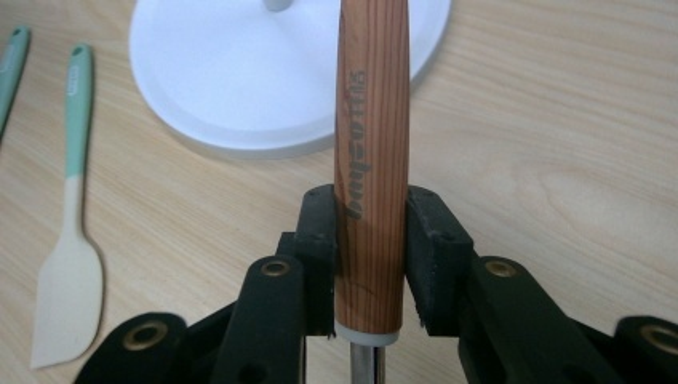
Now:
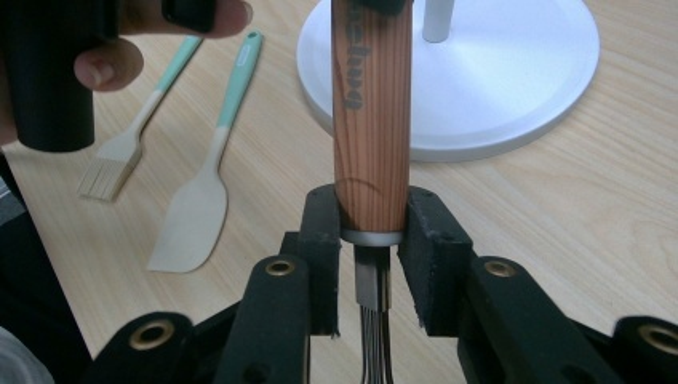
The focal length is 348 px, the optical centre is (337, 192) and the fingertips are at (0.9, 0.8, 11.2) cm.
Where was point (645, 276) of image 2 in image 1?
[530, 220]
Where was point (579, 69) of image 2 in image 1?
[434, 5]
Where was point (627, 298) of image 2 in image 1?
[518, 248]
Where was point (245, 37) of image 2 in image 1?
[70, 55]
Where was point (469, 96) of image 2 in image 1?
[329, 69]
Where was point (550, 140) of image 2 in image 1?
[423, 94]
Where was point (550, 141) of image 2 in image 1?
[423, 96]
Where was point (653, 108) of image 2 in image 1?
[516, 29]
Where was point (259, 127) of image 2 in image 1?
[116, 163]
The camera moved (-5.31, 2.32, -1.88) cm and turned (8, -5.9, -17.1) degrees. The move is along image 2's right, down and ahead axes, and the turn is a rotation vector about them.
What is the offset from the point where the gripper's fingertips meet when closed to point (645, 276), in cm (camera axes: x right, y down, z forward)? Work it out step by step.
Match in image 1: (530, 220)
Lens distortion: small
Without the rotation = (530, 220) rotated by (-8, 5.9, 17.1) degrees = (561, 340)
Shift in x = 561 − 645 = -84 px
Pixels from centre = 561 − 337 = 224 px
Depth = (focal length × move right − pixels from centre × move ahead) / shift = (348 × (-5.31) − 224 × (-1.88)) / (-84) = (-1847.88 − (-421.12)) / (-84) = -1426.76 / (-84) = 17.0 cm
Right of the camera ≈ 15.2 cm
Down from the camera ≈ 4.1 cm
From the fingertips = (right, down, depth) − fingertips = (15.2, 4.1, 17.0) − (0.9, 0.8, 11.2) = (14.3, 3.3, 5.8) cm
Between the fingers? no
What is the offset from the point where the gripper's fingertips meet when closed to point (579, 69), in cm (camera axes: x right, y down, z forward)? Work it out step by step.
Match in image 1: (434, 5)
Lens distortion: small
Without the rotation = (434, 5) rotated by (-8, 5.9, 17.1) degrees = (510, 97)
Shift in x = 510 − 579 = -69 px
Pixels from centre = 510 − 337 = 173 px
Depth = (focal length × move right − pixels from centre × move ahead) / shift = (348 × (-5.31) − 173 × (-1.88)) / (-69) = (-1847.88 − (-325.24)) / (-69) = -1522.64 / (-69) = 22.1 cm
Right of the camera ≈ 15.6 cm
Down from the camera ≈ -7.9 cm
From the fingertips = (right, down, depth) − fingertips = (15.6, -7.9, 22.1) − (0.9, 0.8, 11.2) = (14.7, -8.7, 10.9) cm
Between the fingers? no
